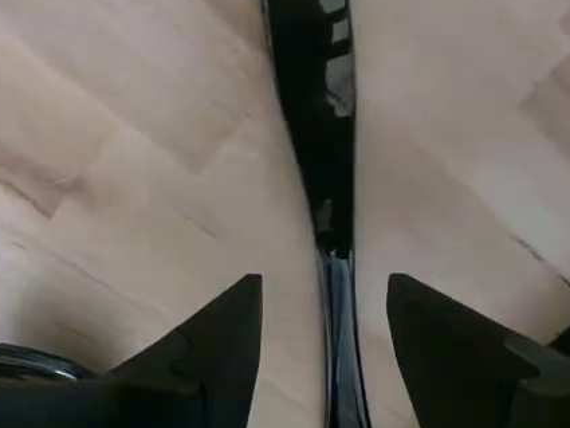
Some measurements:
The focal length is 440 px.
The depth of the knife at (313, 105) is 112 mm.
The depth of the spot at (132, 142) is 114 mm.
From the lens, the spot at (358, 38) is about 108 mm away.
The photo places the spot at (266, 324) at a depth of 135 mm.
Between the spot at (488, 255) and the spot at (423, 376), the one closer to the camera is the spot at (423, 376).
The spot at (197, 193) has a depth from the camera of 119 mm.
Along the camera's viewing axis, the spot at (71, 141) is 113 mm out.
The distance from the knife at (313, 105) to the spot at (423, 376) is 69 mm.
